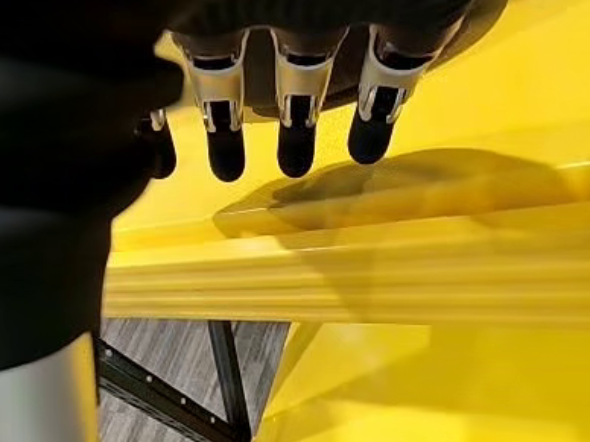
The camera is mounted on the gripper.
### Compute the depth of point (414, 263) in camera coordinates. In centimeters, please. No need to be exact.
14 cm

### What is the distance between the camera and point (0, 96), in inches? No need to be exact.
2 in

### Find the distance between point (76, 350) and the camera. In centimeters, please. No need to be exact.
7 cm

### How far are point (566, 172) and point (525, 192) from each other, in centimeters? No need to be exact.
1 cm

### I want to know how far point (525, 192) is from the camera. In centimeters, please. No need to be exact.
13 cm

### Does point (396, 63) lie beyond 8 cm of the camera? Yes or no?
yes

